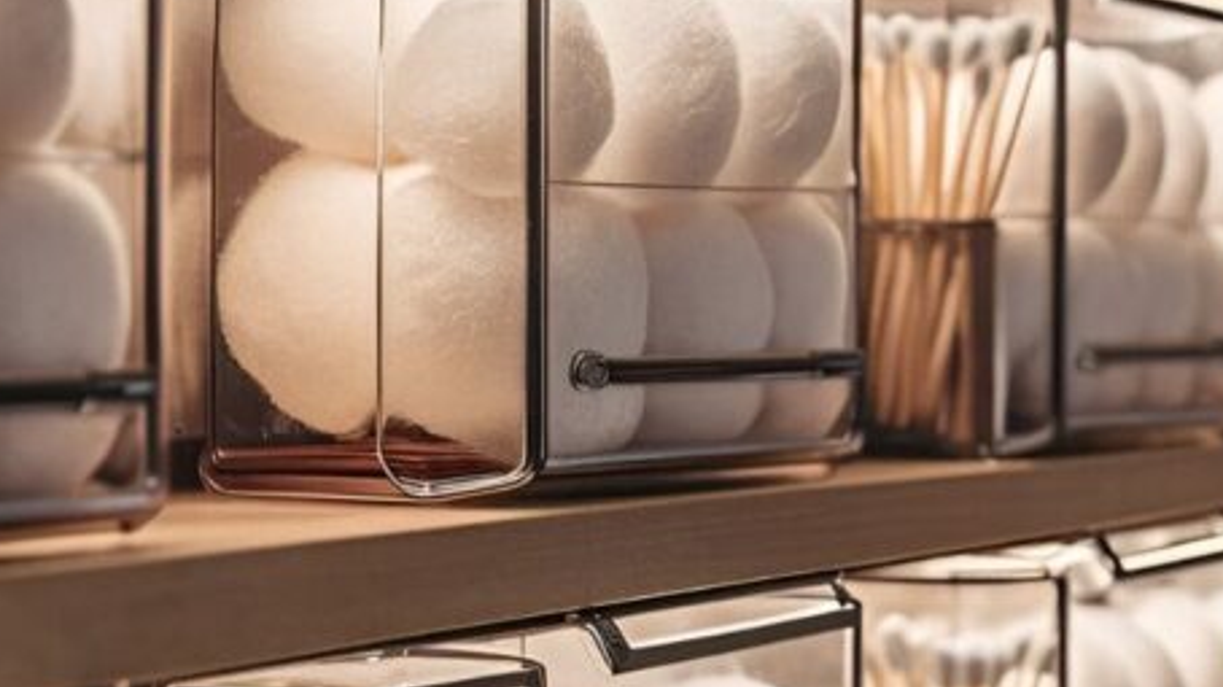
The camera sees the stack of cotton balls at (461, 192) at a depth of six hundred ninety millimetres.
